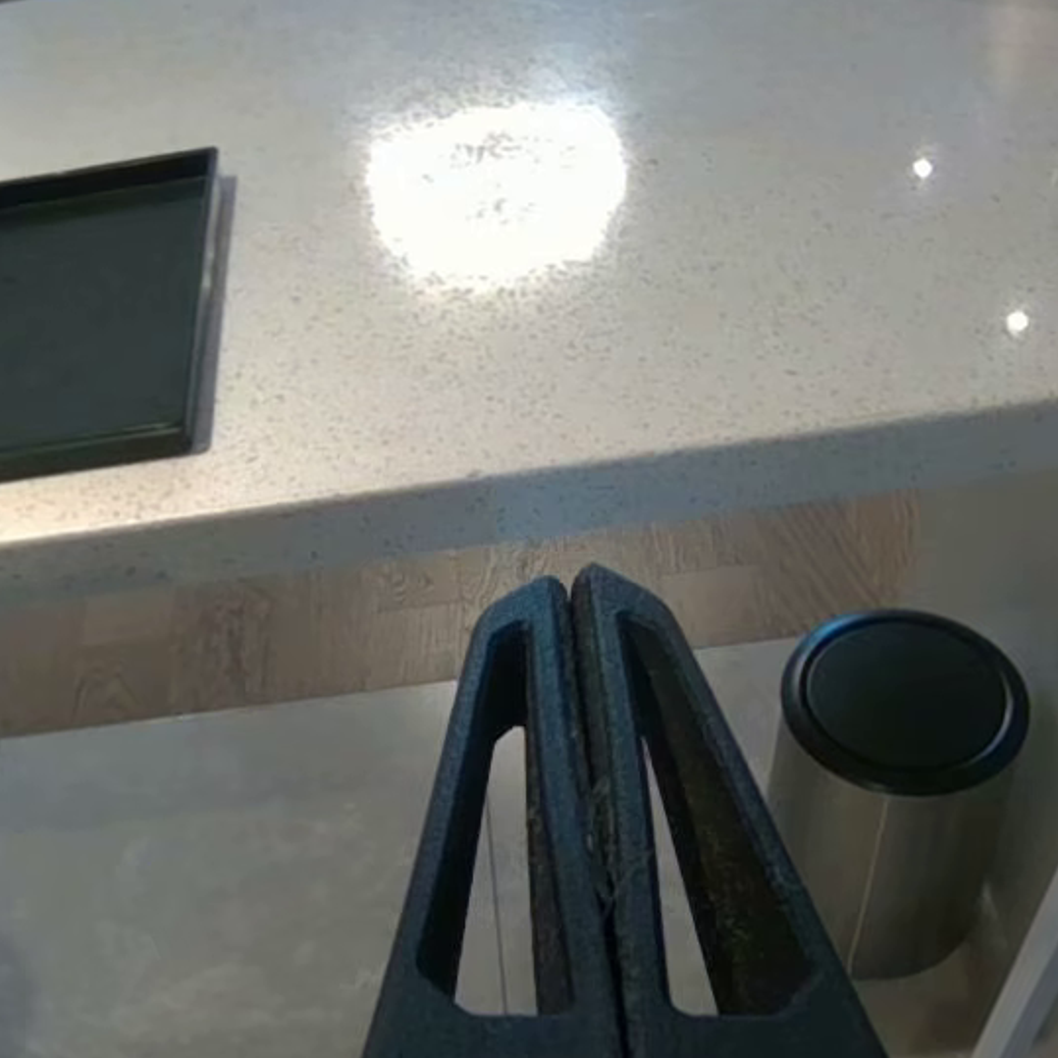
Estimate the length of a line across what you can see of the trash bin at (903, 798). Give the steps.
Real size ≈ 19.3 cm
Edge pixels: (772, 762), (997, 824)
Size in the image = √((997 − 772)² + (824 − 762)²) = 233 px
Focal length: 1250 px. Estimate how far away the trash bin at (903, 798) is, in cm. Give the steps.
Distance from the camera = focal length × real size ÷ size in the image = 1250 × 19.3 ÷ 233 = 103.5 cm
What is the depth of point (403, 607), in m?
1.60
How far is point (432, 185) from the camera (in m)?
0.66
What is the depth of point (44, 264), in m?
0.65
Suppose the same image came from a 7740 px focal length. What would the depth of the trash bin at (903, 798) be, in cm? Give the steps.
Distance from the camera = focal length × real size ÷ size in the image = 7740 × 19.3 ÷ 233 = 641.1 cm
